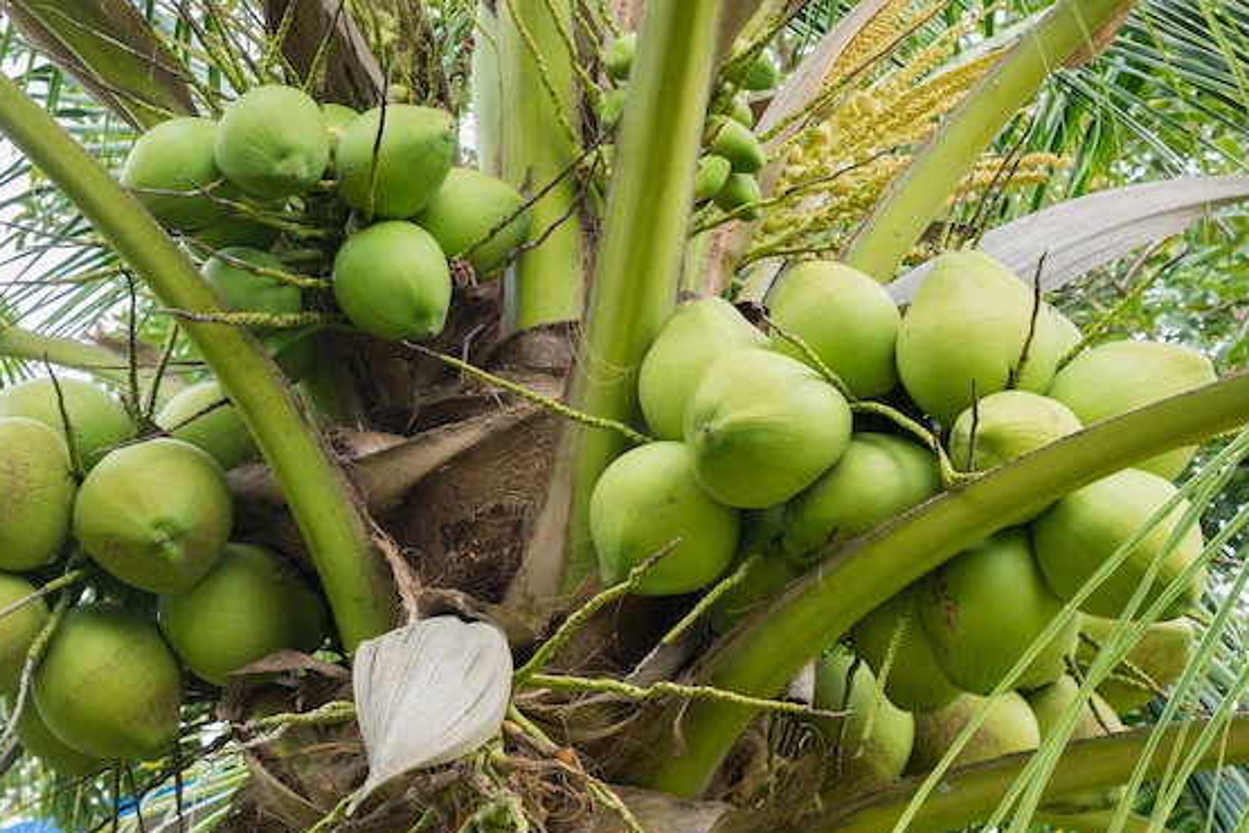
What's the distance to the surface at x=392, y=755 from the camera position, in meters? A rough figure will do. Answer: It's 2.18 m away.
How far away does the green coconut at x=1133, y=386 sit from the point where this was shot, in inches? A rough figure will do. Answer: Around 106 in.
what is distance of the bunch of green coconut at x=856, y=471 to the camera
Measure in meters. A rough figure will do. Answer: Maybe 2.69 m.
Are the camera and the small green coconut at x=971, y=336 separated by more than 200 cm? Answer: yep
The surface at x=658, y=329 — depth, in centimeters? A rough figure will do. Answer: About 295 cm.
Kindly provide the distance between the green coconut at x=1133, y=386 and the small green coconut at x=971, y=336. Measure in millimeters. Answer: Approximately 196 mm.
